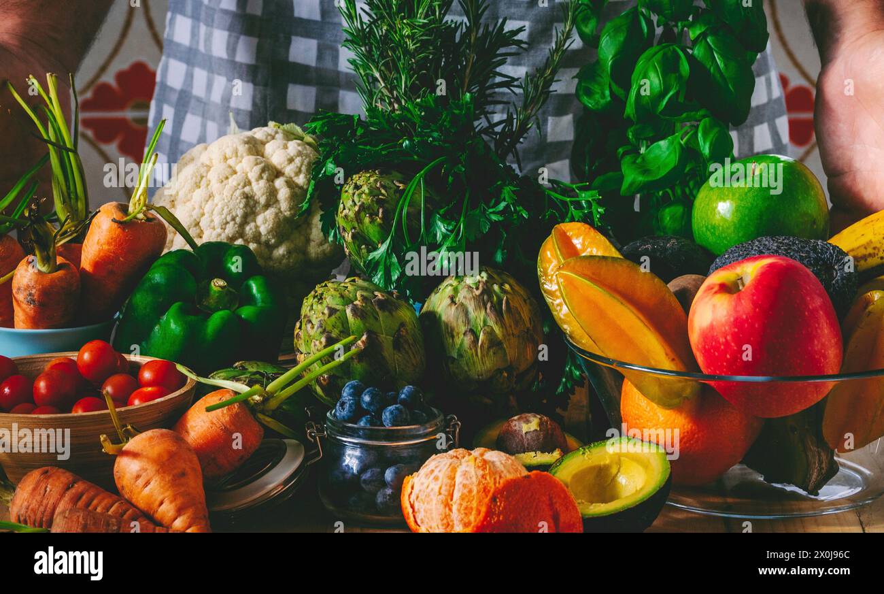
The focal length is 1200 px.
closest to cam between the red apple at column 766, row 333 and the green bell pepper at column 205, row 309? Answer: the red apple
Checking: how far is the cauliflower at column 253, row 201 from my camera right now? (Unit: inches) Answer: 32 inches
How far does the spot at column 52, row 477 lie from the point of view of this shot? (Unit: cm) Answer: 52 centimeters
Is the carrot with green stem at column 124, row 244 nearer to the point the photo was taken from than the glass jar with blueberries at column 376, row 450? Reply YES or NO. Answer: NO
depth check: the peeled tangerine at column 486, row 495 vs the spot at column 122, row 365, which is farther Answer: the spot at column 122, row 365
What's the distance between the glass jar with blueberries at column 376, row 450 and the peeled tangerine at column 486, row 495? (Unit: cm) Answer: 7 centimeters
